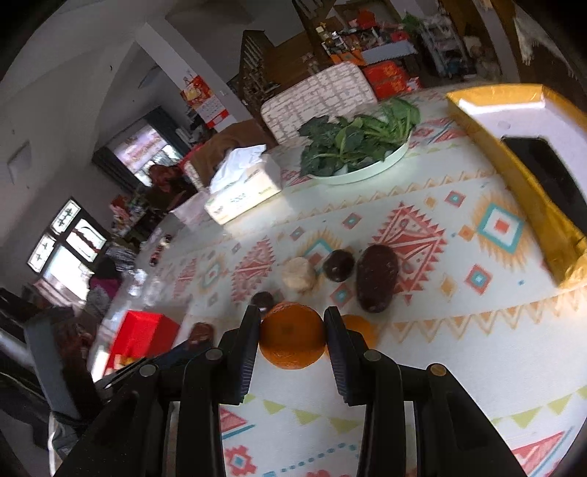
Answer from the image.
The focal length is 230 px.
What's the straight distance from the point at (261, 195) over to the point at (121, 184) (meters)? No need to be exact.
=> Around 6.07 meters.
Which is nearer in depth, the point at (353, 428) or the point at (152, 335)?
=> I'd say the point at (353, 428).
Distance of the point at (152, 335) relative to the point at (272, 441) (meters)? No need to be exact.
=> About 0.22 meters apart.
